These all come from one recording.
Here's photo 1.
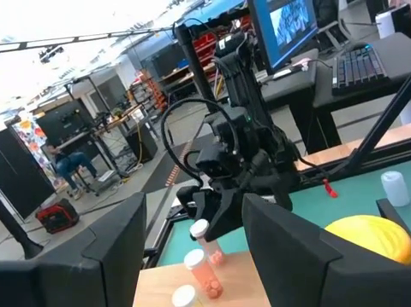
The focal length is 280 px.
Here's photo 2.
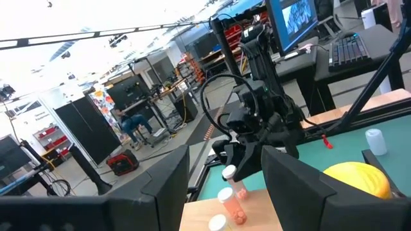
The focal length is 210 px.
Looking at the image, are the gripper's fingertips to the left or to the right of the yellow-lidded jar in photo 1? left
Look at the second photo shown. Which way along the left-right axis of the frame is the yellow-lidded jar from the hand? right
